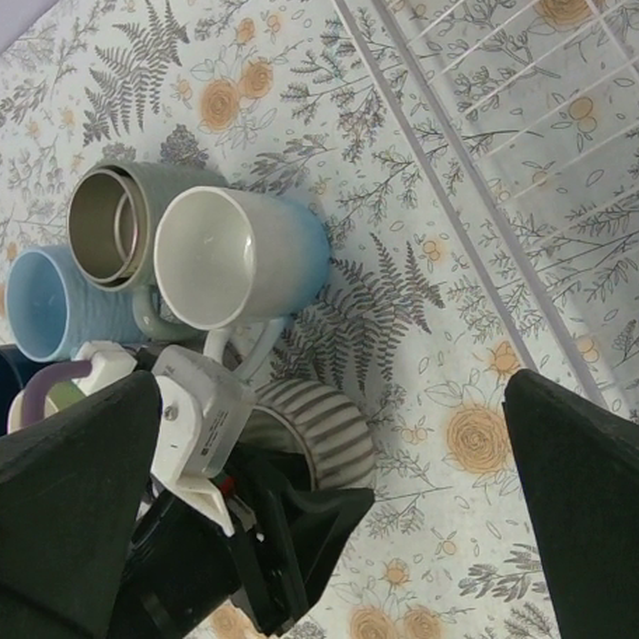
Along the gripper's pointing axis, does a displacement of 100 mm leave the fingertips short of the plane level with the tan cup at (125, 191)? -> Yes
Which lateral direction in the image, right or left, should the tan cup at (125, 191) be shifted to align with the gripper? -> Right
